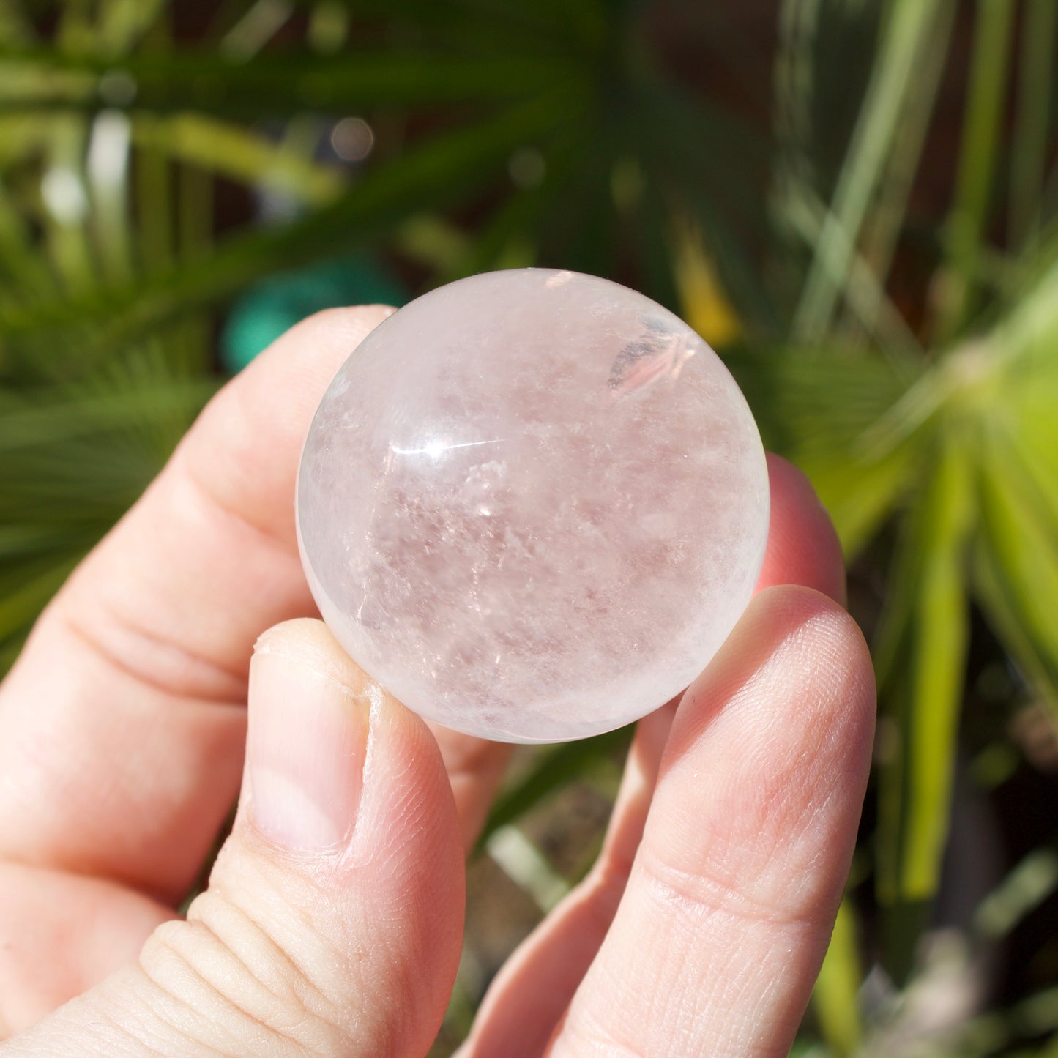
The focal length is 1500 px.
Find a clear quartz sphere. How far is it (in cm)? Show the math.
Position in the image: (532, 504)
Endpoints: (405, 703), (656, 304)
Apparent size = sqrt((656 - 405)^2 + (703 - 304)^2) = 471 px
True size ≈ 4.2 cm
Distance from the camera = focal length * true size / apparent size = 1500 * 4.2 / 471 = 13.4 cm
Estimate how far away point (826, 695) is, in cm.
14.0
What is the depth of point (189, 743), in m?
0.185
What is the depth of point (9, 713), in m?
0.181
